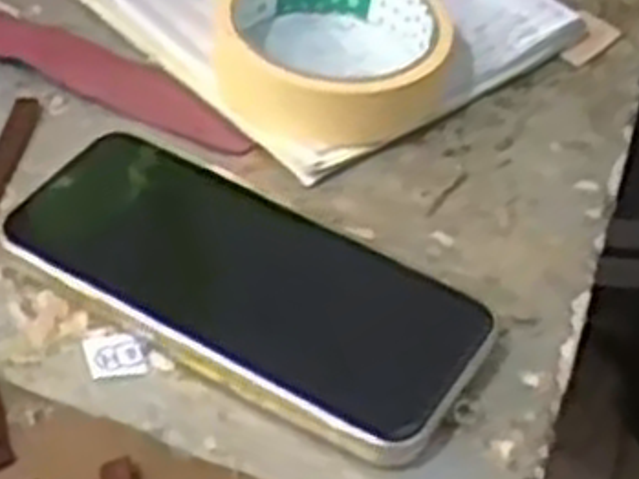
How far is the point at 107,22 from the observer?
57.9cm

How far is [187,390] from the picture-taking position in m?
0.444

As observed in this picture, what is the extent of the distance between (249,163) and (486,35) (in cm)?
12.8

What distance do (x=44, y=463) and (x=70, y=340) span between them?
48mm

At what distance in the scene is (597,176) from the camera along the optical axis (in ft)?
1.772

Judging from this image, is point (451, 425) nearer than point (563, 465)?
Yes

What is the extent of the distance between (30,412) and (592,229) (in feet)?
0.696

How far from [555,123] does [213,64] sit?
0.136 metres

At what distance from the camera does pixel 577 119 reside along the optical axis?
0.569 metres

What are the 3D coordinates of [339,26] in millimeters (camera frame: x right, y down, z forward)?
(8, -87, 584)

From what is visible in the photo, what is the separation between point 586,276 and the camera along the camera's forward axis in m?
0.498

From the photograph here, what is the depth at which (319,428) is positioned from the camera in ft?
1.429

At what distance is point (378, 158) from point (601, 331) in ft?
3.056

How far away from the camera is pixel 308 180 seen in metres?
0.521

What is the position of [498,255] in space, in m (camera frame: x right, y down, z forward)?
(0.063, 0.005, 0.507)

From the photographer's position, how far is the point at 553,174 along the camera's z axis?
0.541 meters

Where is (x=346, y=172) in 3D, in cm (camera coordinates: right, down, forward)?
(1.0, -2.5, 52.9)

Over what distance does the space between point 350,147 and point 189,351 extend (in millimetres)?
118

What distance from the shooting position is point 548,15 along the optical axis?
59.9 cm
